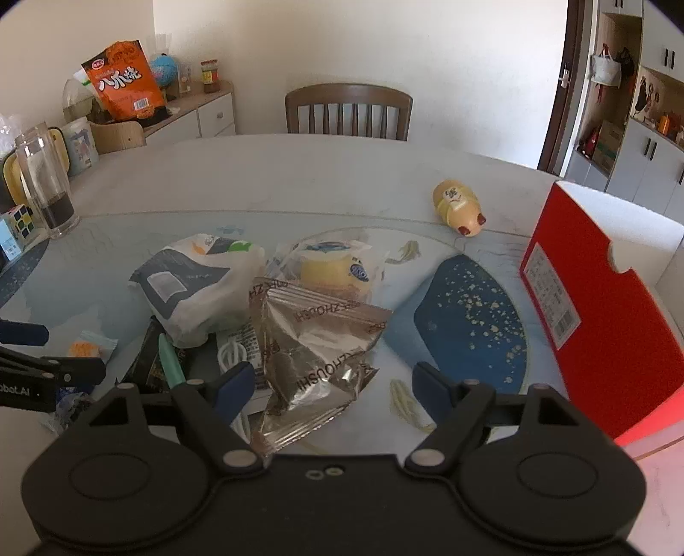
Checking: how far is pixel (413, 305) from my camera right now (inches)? 10.4
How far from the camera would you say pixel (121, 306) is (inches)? 10.0
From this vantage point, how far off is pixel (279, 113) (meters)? 1.109
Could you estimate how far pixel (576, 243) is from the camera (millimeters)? 200
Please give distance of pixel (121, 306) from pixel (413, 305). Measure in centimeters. 27.1
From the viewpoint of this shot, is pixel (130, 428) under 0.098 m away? yep
